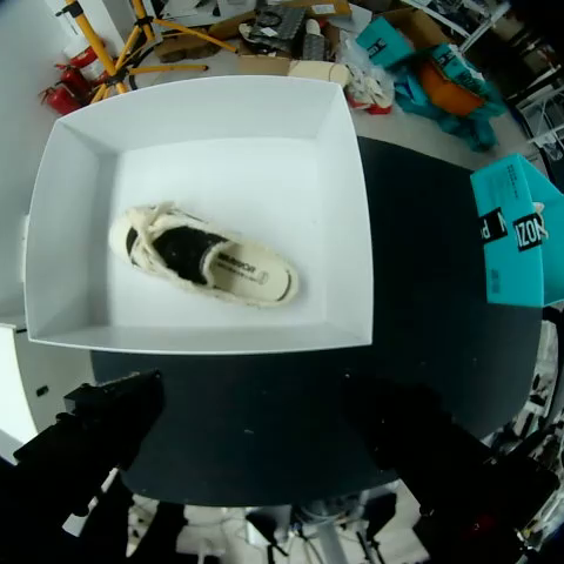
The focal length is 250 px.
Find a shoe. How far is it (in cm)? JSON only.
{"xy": [178, 247], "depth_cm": 28.0}
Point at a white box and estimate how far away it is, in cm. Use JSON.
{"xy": [253, 153], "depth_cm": 33.9}
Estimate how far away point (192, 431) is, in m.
0.345
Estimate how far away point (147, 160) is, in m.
0.336
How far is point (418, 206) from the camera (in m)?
0.347
